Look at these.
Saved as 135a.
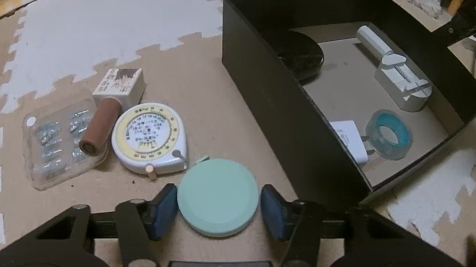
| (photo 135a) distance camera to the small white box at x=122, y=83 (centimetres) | 19.0 |
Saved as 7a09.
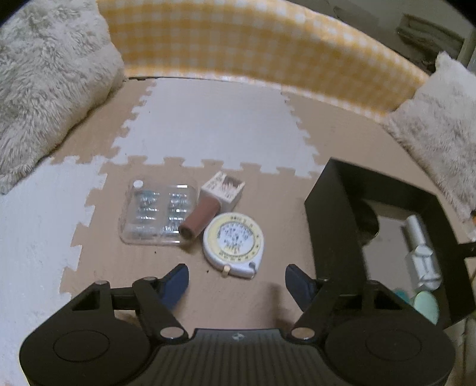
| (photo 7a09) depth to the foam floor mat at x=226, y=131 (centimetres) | 30.5 |
